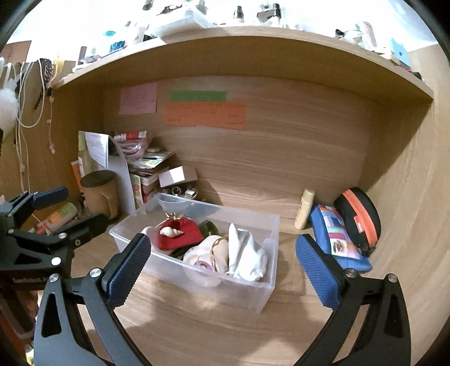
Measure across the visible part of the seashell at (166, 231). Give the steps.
True size: about 3.4 cm
Endpoints: (160, 229), (179, 235)
Size in pixels = sqrt((179 - 160)^2 + (235 - 229)^2) = 20 px
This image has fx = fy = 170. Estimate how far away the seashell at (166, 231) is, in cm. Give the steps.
Depth = focal length * true size / size in pixels = 170 * 3.4 / 20 = 28.9 cm
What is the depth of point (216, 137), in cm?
41.0
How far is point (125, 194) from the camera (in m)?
0.39
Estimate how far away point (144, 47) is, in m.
0.16
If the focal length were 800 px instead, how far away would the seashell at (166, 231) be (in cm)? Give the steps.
Depth = focal length * true size / size in pixels = 800 * 3.4 / 20 = 136.0 cm
